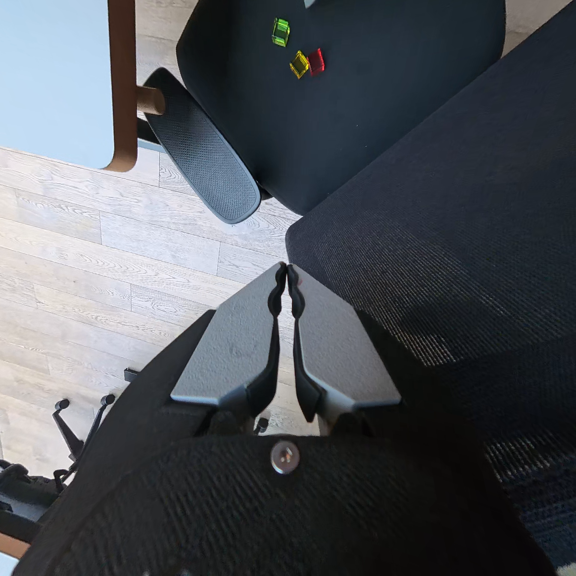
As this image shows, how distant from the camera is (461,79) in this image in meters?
0.431

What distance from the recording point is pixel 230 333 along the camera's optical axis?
0.278 feet

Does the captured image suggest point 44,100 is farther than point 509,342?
Yes

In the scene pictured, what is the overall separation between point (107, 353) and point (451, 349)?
1.783 m

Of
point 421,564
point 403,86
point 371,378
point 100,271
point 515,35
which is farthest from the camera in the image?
point 100,271

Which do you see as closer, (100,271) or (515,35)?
(515,35)

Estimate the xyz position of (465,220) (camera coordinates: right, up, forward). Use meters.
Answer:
(0.126, 0.048, 0.172)

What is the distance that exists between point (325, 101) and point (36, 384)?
2.367 m

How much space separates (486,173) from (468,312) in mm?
127

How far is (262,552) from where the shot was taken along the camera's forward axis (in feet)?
0.127

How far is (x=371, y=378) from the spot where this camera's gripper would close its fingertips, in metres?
0.095

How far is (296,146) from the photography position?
0.501 m

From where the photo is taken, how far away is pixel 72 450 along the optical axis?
1495 mm

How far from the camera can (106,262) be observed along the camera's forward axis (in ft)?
3.999

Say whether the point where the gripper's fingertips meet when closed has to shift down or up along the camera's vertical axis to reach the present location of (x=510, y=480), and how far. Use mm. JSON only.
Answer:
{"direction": "down", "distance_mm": 83}

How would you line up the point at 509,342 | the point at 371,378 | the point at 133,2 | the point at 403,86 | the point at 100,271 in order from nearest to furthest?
the point at 371,378, the point at 509,342, the point at 133,2, the point at 403,86, the point at 100,271

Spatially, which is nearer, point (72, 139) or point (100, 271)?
point (72, 139)

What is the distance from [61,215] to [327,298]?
5.201 ft

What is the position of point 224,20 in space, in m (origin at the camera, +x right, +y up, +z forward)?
(-0.116, 0.488, 0.441)

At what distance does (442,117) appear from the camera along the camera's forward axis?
0.294m

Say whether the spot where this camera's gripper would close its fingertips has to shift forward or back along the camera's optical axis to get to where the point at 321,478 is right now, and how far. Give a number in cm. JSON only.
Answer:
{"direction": "back", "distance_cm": 10.6}

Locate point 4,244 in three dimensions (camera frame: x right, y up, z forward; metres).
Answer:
(-1.512, 0.231, 1.287)

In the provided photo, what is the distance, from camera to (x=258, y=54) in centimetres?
45.1

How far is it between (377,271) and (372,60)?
1.555ft

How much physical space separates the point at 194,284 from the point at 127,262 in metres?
0.362

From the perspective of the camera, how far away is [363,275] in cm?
20.3

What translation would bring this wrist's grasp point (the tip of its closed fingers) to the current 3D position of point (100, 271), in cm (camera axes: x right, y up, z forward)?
(-96.7, 7.1, 109.2)
